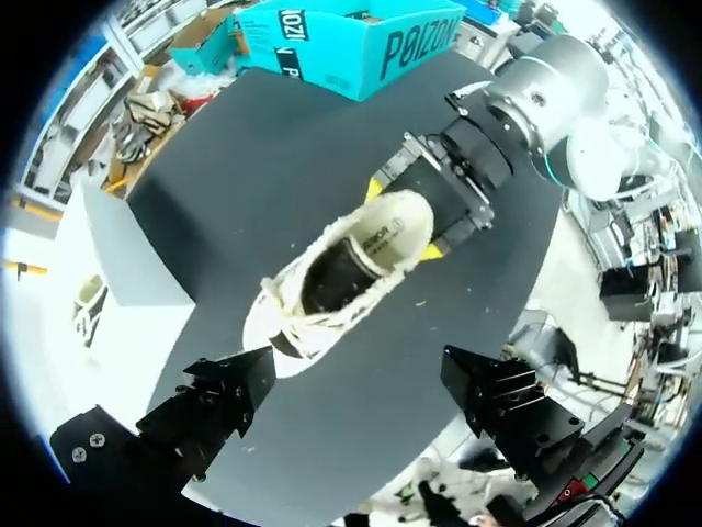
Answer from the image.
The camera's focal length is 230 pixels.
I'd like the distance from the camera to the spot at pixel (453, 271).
I'd estimate 283 mm.

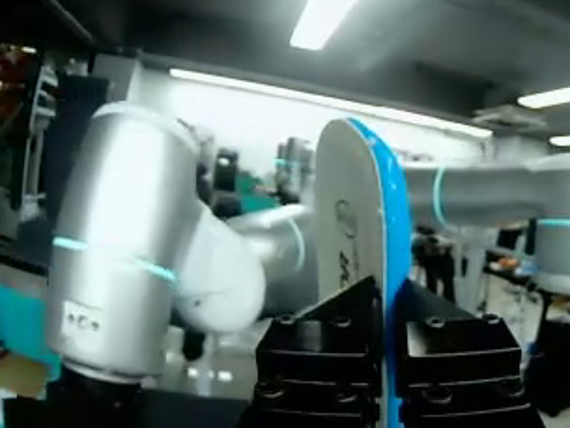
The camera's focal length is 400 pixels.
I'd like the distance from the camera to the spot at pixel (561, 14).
I'd estimate 2558 mm.

